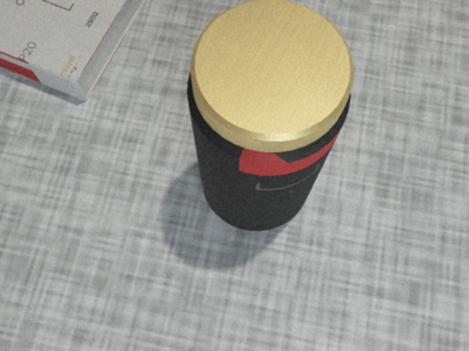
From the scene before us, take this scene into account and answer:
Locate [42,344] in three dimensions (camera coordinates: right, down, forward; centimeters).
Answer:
(-11.4, 10.1, 30.2)

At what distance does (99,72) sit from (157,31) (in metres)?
0.05

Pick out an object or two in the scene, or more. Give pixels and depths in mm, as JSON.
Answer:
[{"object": "jar", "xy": [266, 108], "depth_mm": 194}]

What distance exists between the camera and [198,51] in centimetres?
20.2

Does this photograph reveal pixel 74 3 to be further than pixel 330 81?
Yes

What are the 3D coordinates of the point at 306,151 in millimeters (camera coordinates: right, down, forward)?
(30, -10, 208)

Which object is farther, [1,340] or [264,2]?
[1,340]

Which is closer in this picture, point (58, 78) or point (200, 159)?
point (200, 159)

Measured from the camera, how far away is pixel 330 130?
0.21 metres

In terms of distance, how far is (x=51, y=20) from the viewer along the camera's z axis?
1.139ft

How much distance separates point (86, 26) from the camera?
34.6 cm

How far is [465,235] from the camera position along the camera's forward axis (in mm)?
326

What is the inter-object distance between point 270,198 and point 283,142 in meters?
0.07

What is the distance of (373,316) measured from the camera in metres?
0.31

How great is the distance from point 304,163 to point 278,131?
0.098 ft

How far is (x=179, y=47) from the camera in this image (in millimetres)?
372

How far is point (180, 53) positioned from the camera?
0.37 m

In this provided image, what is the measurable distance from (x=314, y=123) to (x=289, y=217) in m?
0.13
